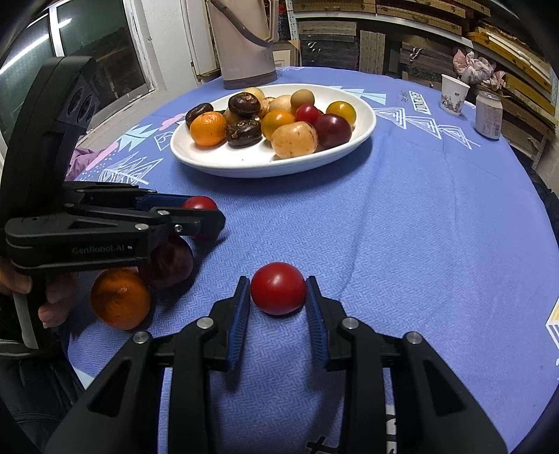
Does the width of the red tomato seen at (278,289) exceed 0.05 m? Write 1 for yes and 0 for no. 0
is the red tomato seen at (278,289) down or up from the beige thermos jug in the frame down
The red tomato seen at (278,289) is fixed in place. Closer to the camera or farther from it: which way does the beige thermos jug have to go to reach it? closer
